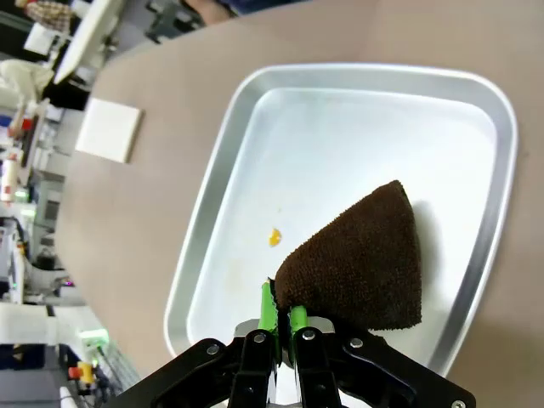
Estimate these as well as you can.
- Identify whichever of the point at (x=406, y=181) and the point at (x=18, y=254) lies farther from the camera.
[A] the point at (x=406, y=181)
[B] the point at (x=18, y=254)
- [B] the point at (x=18, y=254)
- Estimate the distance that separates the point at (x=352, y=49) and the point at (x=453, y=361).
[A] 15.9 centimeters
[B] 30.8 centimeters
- [B] 30.8 centimeters
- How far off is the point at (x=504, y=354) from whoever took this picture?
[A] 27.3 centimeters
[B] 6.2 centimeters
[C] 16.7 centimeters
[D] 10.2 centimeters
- [C] 16.7 centimeters
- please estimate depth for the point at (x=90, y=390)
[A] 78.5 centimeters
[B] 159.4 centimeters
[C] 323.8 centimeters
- [A] 78.5 centimeters
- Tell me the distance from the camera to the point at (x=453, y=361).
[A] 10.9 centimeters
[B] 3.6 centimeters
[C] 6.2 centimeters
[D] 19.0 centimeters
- [D] 19.0 centimeters
